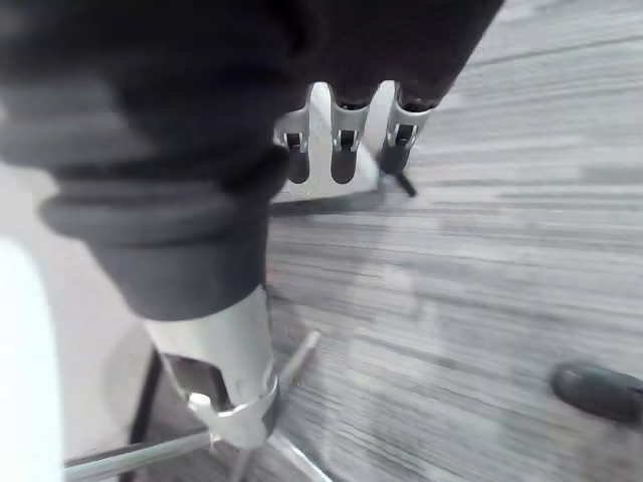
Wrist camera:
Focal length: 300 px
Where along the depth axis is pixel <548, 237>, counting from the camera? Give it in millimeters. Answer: 545
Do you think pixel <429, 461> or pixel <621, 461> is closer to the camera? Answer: pixel <621, 461>
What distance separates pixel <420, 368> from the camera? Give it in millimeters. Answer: 592
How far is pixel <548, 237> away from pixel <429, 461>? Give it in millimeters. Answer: 455
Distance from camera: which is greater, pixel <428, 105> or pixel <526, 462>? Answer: pixel <526, 462>
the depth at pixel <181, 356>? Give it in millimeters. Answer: 67
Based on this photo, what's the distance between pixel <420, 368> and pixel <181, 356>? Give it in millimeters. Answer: 611
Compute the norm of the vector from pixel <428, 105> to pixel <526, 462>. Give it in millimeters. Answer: 600
